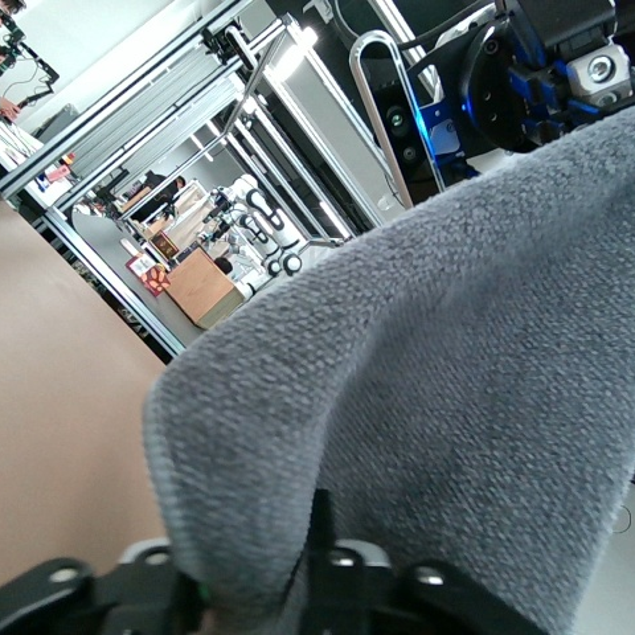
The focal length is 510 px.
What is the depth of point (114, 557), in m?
0.533
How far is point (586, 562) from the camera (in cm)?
13.3
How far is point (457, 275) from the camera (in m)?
0.134
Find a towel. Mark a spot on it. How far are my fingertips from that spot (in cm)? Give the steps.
Where the fingertips would meet: pixel (264, 517), depth ≈ 16.4 cm
Towel: pixel (458, 376), depth ≈ 14.5 cm
Ahead = object depth - fingertip depth = 14.5 - 16.4 = -1.9 cm
Right of the fingertips ≈ 5.6 cm
Down from the fingertips ≈ -4.7 cm
Total distance = √(ahead² + right² + down²) = √((-1.9)² + 5.6² + (-4.7)²) = 7.6 cm
